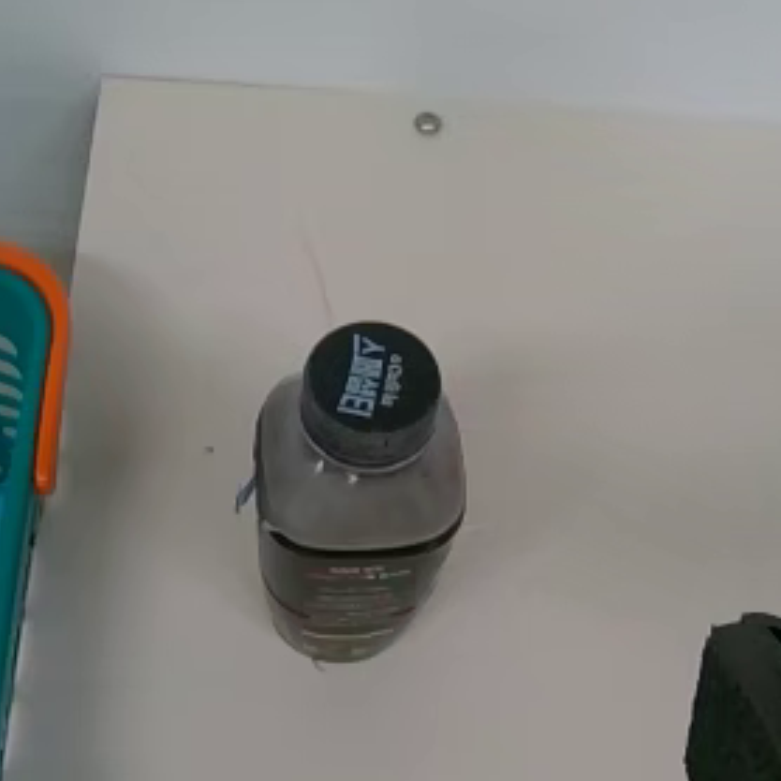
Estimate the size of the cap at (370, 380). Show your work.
Real size ≈ 4.2 cm
Opposite edges: (370, 324), (370, 467)
Size in pixels = 467 - 324 = 143 px
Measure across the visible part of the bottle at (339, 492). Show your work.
Real size ≈ 6.5 cm
Opposite edges: (256, 498), (466, 485)
Size in pixels = sqrt((466 - 256)^2 + (498 - 485)^2) = 210 px
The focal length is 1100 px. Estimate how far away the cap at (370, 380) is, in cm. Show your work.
Distance = focal length * real size / size in pixels = 1100 * 4.2 / 143 = 32.3 cm
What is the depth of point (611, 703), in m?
0.45
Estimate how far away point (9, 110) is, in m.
0.58
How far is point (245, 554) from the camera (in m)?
0.47
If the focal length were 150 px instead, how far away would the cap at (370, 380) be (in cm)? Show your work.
Distance = focal length * real size / size in pixels = 150 * 4.2 / 143 = 4.4 cm
